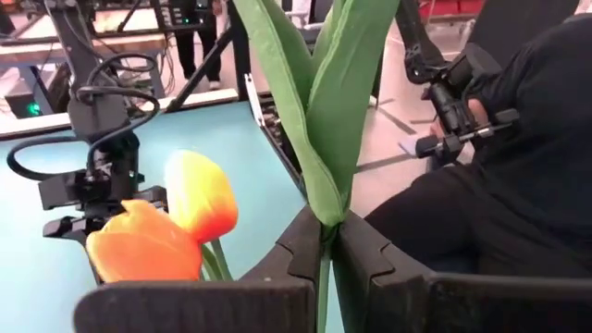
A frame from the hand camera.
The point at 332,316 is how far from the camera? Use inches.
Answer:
16.0 inches
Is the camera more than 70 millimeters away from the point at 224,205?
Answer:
yes
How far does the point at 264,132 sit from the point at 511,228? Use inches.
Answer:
23.4 inches
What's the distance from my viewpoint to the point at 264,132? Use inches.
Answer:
31.0 inches
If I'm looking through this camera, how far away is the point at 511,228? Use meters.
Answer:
0.604 meters
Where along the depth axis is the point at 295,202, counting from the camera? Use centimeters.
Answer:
57.9 centimeters
